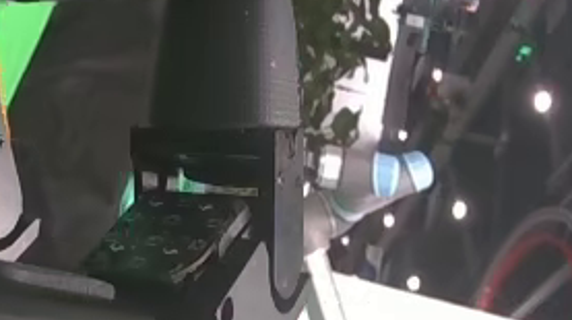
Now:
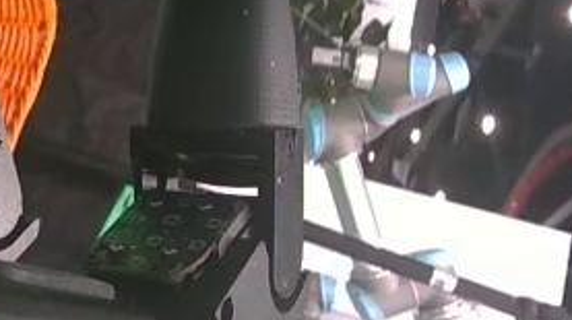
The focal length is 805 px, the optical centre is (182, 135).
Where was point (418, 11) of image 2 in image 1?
[388, 98]
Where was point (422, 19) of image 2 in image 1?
[392, 105]
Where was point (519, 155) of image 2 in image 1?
[489, 243]
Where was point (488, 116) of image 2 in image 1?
[459, 202]
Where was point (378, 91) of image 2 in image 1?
[343, 190]
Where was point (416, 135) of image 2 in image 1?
[389, 220]
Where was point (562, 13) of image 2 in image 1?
[528, 101]
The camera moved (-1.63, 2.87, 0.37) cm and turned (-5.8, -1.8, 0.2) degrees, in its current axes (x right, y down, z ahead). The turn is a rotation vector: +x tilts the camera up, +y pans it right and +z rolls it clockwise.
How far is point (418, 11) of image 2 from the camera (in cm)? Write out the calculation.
In image 1: (388, 98)
Lens distortion: small
Corrected for the turn = (388, 98) rotated by (5.8, 1.8, -0.2) degrees = (417, 14)
Disparity in y = 14 − 11 = 3 px, too small to triangulate
Estimated depth ≈ 582.2 cm
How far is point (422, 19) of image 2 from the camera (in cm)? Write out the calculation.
In image 1: (392, 105)
Lens distortion: small
Corrected for the turn = (392, 105) rotated by (5.8, 1.8, -0.2) degrees = (421, 21)
Disparity in y = 21 − 19 = 2 px, too small to triangulate
Estimated depth ≈ 581.8 cm
